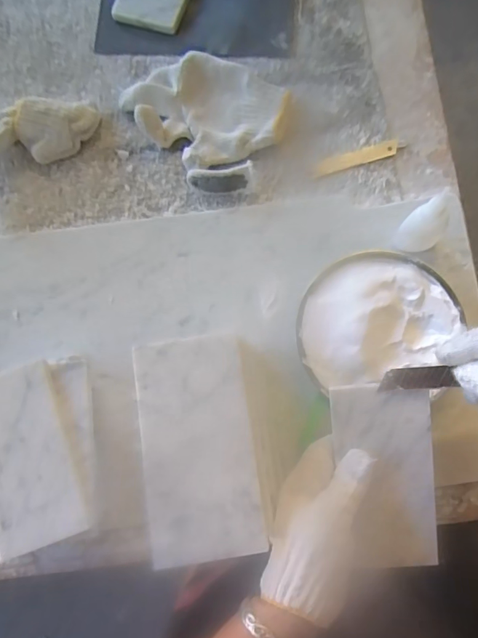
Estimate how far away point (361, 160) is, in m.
0.457
